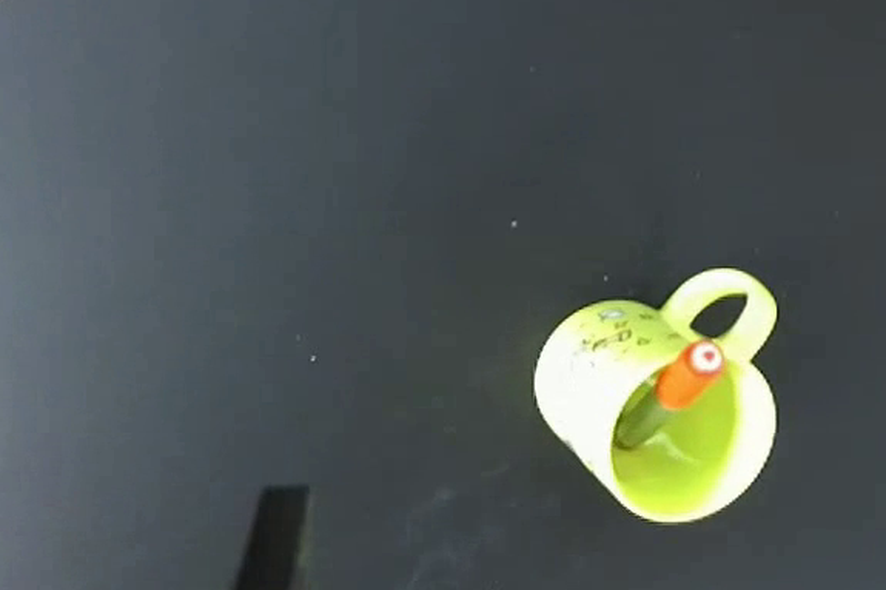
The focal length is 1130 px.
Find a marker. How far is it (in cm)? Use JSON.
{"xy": [692, 375], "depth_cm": 48.3}
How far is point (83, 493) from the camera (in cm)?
56.1
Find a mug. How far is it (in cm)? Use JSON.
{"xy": [597, 372], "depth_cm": 53.7}
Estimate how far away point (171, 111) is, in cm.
51.2
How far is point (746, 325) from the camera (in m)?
0.53
